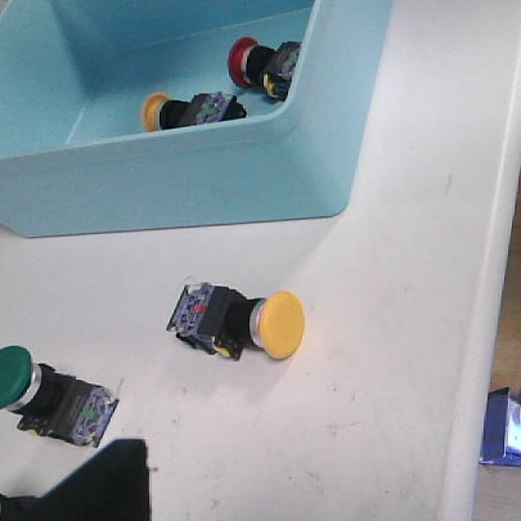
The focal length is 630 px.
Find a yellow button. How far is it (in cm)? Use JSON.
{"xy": [279, 320], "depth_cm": 34.1}
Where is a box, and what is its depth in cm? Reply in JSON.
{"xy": [50, 153], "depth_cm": 38.0}
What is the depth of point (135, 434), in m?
0.38
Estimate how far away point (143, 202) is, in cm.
42.4
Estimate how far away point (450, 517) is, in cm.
28.9
